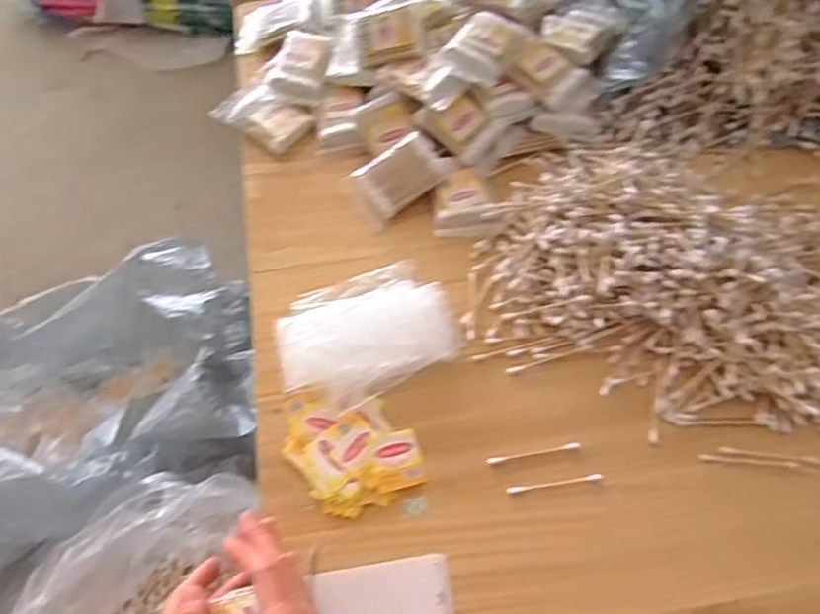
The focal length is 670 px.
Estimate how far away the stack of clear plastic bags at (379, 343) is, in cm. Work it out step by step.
Edge pixels: (280, 368), (450, 308)
True size ≈ 14.5 cm
Size in the image = √((450 - 280)² + (368 - 308)²) = 180 px
Distance = focal length · true size / size in the image = 670 · 14.5 / 180 = 54.0 cm
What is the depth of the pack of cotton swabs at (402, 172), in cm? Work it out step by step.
Edge pixels: (361, 204), (434, 152)
True size ≈ 8.0 cm
Size in the image = √((434 - 361)² + (204 - 152)²) = 90 px
Distance = focal length · true size / size in the image = 670 · 8.0 / 90 = 59.6 cm
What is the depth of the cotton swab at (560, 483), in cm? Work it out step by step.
Edge pixels: (505, 492), (603, 476)
True size ≈ 7.1 cm
Size in the image = √((603 - 505)² + (492 - 476)²) = 99 px
Distance = focal length · true size / size in the image = 670 · 7.1 / 99 = 48.1 cm
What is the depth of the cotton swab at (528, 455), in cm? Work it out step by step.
Edge pixels: (486, 462), (581, 445)
True size ≈ 7.0 cm
Size in the image = √((581 - 486)² + (462 - 445)²) = 97 px
Distance = focal length · true size / size in the image = 670 · 7.0 / 97 = 48.4 cm
